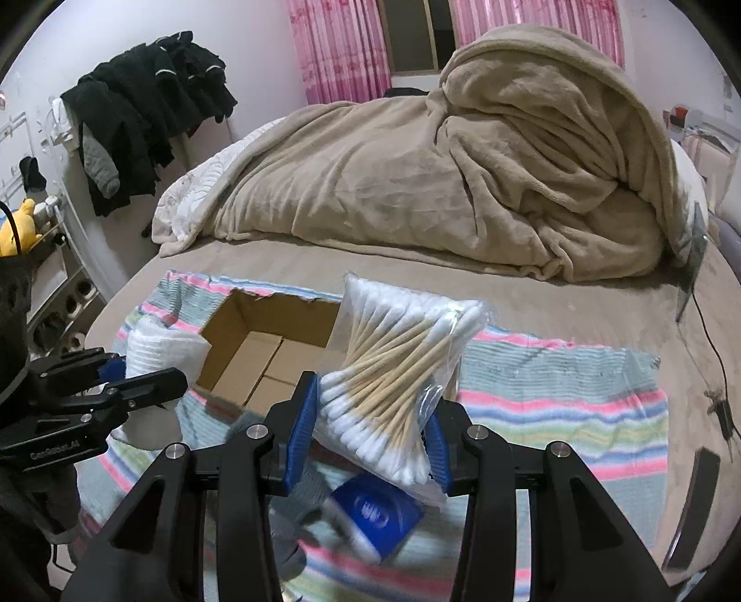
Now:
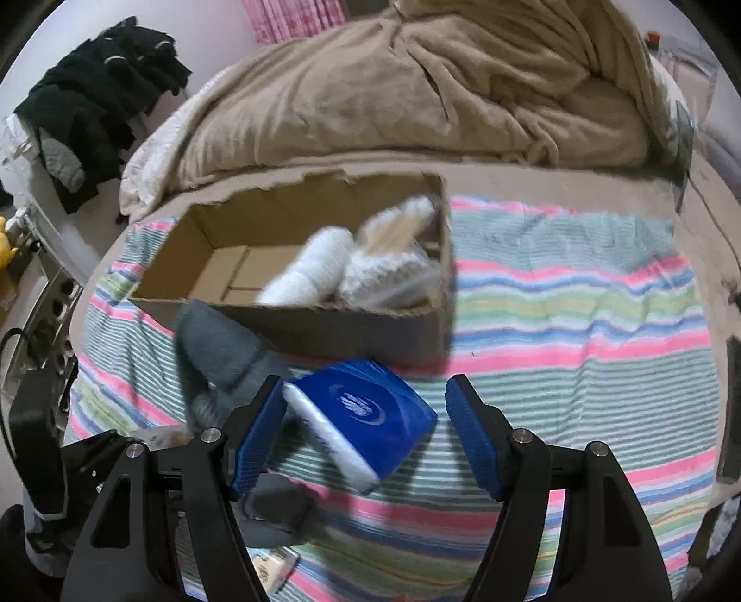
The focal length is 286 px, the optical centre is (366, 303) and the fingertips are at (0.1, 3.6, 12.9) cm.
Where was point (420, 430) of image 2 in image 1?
[409, 526]
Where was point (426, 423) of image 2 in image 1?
[415, 519]
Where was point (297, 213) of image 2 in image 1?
[333, 323]
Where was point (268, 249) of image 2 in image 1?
[301, 344]
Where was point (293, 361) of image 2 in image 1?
[323, 460]
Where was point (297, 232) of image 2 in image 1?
[331, 339]
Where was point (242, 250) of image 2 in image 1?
[278, 341]
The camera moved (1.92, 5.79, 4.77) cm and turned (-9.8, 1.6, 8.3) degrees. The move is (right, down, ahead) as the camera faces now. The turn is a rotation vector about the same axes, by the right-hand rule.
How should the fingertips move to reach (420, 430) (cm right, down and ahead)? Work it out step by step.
Same point in image 1: (409, 526)
Lens distortion: too large to triangulate
Depth ≈ 12.8 cm
Right of the camera ≈ 2.6 cm
Down from the camera ≈ 6.2 cm
Offset = (right, down, depth) − fingertips = (2.6, 6.2, 12.8) − (0.1, 3.6, 12.9) = (2.5, 2.6, -0.1) cm
Between the fingers? no
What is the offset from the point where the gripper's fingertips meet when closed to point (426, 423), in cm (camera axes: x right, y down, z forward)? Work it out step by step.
Same point in image 1: (415, 519)
Lens distortion: too large to triangulate
Depth ≈ 13.6 cm
Right of the camera ≈ 3.1 cm
Down from the camera ≈ 6.2 cm
Offset = (right, down, depth) − fingertips = (3.1, 6.2, 13.6) − (0.1, 3.6, 12.9) = (3.0, 2.6, 0.7) cm
Between the fingers? no
